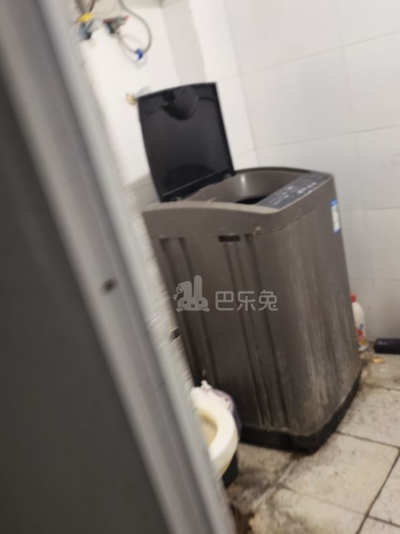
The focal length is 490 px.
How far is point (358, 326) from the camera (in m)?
2.119
